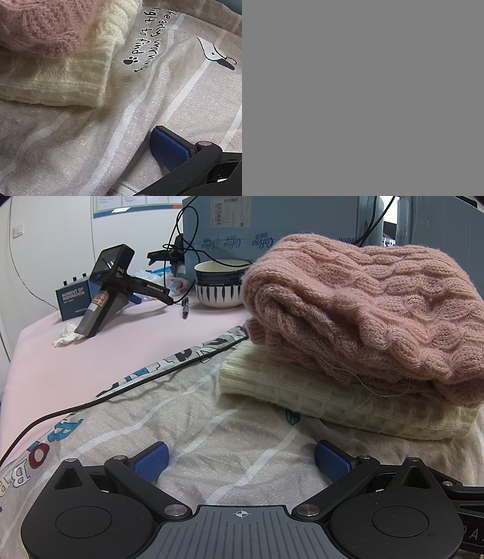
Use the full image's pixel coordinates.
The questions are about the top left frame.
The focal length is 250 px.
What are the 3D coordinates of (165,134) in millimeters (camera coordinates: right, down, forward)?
(22, 18, 119)

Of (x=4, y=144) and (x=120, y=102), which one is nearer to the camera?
(x=4, y=144)

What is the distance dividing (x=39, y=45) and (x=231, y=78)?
6.77 inches

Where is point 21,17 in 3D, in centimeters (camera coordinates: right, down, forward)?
(-3.8, -3.1, 8.8)

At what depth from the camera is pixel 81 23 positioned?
0.112 meters

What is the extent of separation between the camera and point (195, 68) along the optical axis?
0.686 feet

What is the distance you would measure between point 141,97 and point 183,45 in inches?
3.18

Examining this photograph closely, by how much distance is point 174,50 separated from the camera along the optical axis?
20.6 centimetres

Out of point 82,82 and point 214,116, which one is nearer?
point 82,82

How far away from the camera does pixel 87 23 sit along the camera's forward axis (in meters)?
0.118

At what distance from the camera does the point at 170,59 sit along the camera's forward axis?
19.5 cm

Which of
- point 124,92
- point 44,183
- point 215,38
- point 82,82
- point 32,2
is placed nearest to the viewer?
point 32,2

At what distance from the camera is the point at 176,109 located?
17.7 cm

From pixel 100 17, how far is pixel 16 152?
0.090 m

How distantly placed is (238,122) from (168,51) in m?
0.083

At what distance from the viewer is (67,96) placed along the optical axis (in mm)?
152

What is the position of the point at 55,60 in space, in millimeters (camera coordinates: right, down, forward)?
(-38, -22, 145)

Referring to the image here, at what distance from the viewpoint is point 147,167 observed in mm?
141

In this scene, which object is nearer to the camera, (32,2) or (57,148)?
(32,2)

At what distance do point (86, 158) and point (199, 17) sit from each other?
20.9 cm

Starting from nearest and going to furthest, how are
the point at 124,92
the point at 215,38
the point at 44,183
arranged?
the point at 44,183 < the point at 124,92 < the point at 215,38

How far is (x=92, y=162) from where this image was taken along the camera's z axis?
0.128 meters

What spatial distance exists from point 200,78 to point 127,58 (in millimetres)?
65
